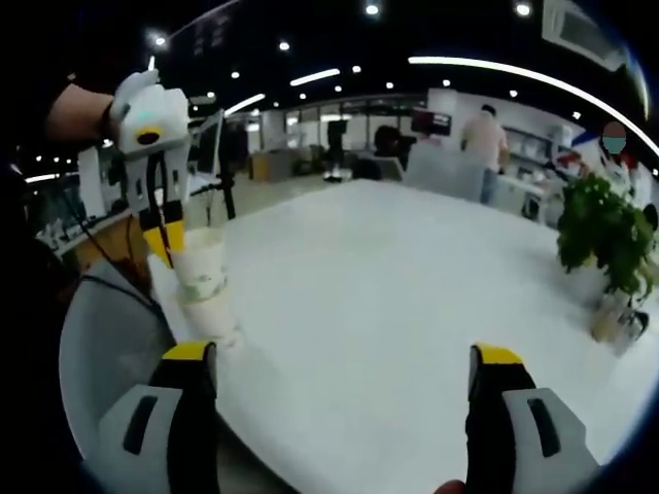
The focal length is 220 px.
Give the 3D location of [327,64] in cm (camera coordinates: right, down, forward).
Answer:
(-25.9, -392.0, 335.4)

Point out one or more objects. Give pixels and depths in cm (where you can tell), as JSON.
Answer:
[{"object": "grey chair", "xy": [108, 341]}, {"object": "potted plant", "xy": [605, 232]}, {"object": "person", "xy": [484, 139], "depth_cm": 171.3}]

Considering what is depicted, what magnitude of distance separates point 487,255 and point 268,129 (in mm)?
6051

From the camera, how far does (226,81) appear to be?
344.5cm

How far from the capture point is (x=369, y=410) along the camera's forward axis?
0.629 ft

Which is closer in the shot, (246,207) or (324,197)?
(324,197)

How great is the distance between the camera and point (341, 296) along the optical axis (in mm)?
368

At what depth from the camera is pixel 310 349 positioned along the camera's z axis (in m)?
0.270

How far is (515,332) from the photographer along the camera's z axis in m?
0.259

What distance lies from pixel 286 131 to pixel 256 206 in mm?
3029

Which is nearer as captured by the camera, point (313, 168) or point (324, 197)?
point (324, 197)

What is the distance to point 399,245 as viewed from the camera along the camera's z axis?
0.533 meters

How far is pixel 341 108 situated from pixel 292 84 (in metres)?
1.478

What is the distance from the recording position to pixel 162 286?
0.368 m

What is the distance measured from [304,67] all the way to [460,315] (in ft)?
17.324

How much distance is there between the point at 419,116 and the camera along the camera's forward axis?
248.8 cm

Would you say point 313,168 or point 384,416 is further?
point 313,168

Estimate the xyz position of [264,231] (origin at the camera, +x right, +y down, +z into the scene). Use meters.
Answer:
(-0.224, -0.057, 0.617)
